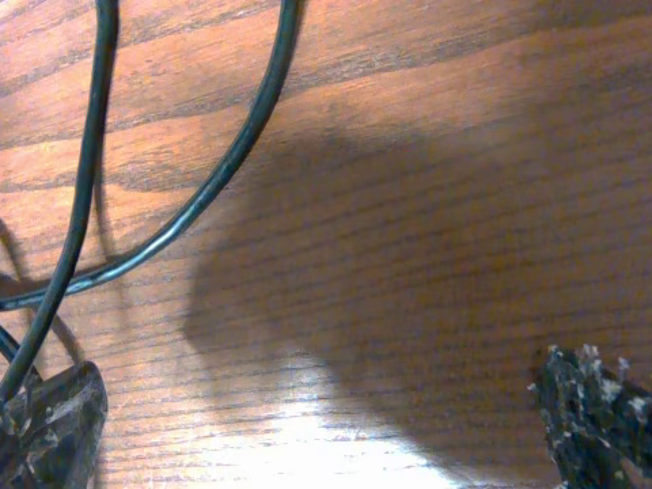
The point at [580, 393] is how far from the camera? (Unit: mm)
83 mm
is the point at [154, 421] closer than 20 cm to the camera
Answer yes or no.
Yes
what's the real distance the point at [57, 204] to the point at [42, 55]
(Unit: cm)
5 cm
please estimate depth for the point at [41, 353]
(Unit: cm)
14 cm
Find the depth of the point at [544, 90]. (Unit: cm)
10 cm
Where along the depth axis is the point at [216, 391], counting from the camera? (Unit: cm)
12 cm
